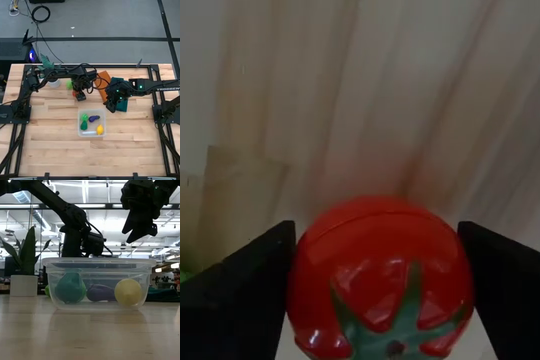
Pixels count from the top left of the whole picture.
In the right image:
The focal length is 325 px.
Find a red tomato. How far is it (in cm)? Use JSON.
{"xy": [381, 277], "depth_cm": 7.8}
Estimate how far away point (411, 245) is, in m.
0.081
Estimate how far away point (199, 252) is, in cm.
12.3
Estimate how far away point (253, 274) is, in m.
0.070
